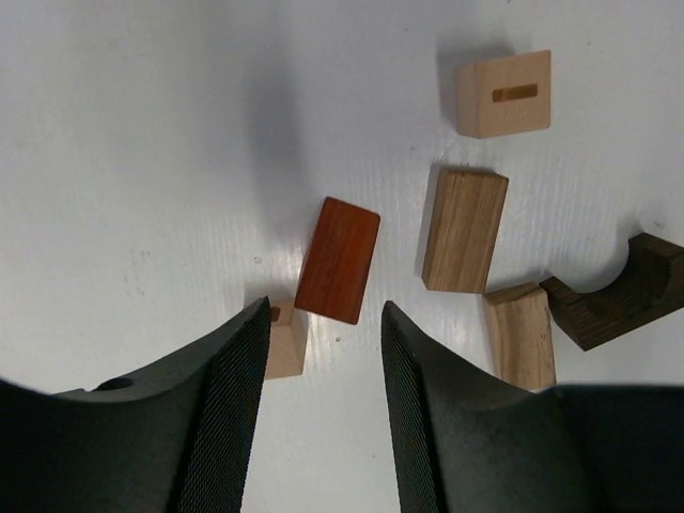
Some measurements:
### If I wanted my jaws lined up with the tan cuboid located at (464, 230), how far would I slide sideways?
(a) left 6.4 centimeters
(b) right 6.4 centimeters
b

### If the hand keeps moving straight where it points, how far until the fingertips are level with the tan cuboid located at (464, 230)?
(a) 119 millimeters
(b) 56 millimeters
b

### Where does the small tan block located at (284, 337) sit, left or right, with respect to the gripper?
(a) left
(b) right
a

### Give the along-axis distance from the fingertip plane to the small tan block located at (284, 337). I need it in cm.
1.6 centimeters

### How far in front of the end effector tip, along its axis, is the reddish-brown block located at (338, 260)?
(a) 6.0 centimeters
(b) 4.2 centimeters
b

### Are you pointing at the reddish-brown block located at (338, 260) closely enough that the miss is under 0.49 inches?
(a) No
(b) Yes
a

